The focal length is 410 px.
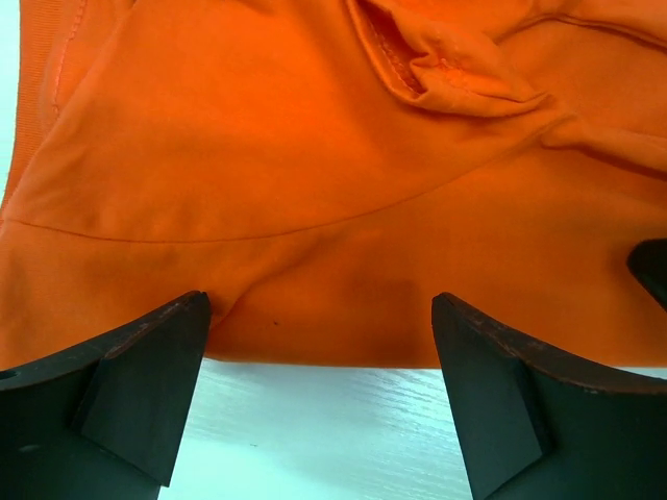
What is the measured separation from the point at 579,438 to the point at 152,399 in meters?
0.10

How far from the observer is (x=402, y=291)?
0.535ft

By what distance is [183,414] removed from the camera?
0.13 metres

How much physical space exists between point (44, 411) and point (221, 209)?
10.1cm

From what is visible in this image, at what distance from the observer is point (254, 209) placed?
15.9 centimetres

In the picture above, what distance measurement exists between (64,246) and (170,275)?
1.42 inches

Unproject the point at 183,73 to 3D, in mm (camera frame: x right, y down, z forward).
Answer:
(-59, -70, 156)

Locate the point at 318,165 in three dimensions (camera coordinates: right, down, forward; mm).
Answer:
(-7, -35, 158)

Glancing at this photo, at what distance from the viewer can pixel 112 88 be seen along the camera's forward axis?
6.03 inches

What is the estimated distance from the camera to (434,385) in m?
0.17

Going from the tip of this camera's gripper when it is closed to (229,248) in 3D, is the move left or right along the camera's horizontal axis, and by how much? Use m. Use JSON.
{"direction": "left", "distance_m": 0.036}

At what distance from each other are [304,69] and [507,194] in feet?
0.30

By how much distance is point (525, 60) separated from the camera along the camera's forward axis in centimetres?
15.8

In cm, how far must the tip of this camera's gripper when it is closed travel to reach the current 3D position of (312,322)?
1.8

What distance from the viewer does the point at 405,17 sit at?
0.13m

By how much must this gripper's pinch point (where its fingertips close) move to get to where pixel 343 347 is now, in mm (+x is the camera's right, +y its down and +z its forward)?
(9, 21, 16)

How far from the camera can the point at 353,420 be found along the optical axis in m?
0.17

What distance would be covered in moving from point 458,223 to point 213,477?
5.92 inches

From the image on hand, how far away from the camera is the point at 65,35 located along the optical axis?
159 millimetres

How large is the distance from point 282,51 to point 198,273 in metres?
0.09

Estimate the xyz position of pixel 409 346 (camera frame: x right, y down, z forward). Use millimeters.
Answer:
(30, 37, 166)

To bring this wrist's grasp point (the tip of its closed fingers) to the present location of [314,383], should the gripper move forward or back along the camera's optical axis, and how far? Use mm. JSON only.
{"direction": "forward", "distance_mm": 23}
